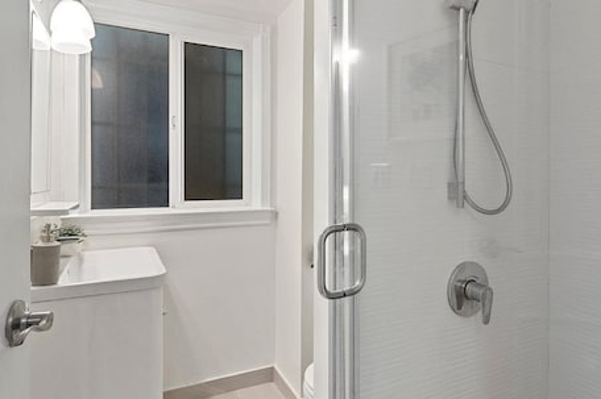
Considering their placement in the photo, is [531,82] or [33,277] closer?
[531,82]

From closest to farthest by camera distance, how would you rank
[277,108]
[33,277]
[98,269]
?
1. [33,277]
2. [98,269]
3. [277,108]

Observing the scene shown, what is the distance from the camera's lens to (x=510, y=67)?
3.26 ft

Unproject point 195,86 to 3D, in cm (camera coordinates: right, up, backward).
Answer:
(-61, 66, -221)

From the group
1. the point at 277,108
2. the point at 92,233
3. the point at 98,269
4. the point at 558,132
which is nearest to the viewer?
the point at 558,132

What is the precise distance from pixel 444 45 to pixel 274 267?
1612 millimetres

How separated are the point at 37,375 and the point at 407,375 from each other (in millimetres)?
1105

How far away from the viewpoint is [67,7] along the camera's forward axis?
1379 mm

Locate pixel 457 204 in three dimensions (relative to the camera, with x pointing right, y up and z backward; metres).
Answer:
(0.44, -0.01, -1.03)

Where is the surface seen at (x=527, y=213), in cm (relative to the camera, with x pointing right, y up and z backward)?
(62, -4, -101)

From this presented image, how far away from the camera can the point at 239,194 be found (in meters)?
2.34

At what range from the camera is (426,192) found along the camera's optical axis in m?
1.02

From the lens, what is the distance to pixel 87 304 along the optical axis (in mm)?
1272

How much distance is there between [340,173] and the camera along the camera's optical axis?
100 cm

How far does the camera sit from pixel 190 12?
2089 mm

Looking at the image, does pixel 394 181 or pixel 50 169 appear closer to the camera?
pixel 394 181

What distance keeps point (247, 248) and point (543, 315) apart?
5.06 ft

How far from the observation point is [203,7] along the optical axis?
2063 mm

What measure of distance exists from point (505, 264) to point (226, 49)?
1924 mm

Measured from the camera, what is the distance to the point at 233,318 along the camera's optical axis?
2.19 m

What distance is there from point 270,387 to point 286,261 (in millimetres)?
740

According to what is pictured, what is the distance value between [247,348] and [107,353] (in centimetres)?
103
